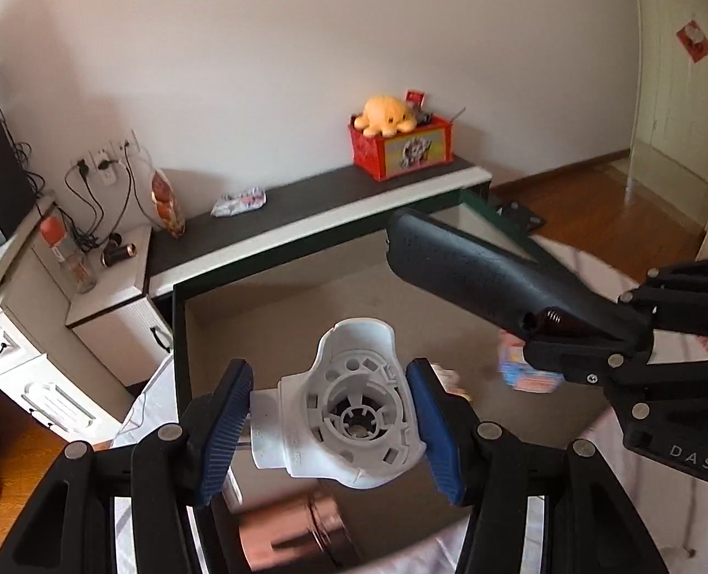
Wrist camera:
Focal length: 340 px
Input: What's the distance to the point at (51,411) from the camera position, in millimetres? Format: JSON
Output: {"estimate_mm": 691}
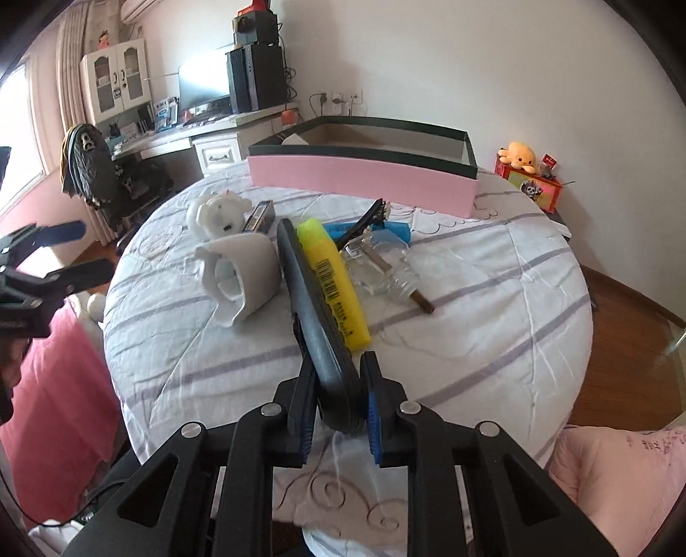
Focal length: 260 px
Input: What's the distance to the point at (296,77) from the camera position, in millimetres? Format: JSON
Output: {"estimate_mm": 1106}
